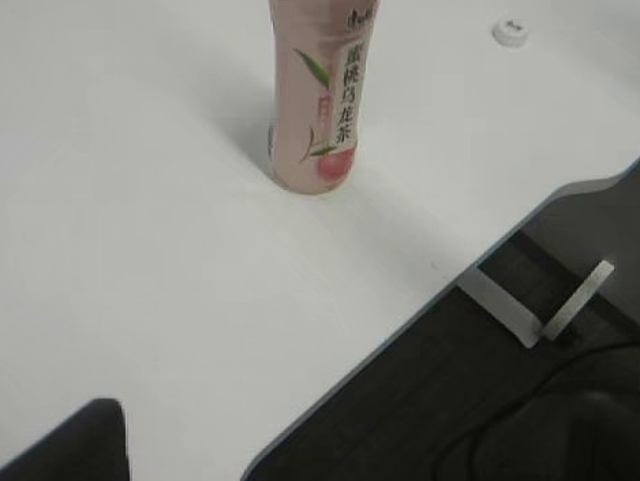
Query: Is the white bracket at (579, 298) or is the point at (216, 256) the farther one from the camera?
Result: The white bracket at (579, 298)
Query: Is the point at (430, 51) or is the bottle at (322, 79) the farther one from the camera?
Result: The point at (430, 51)
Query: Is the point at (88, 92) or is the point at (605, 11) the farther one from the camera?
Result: The point at (605, 11)
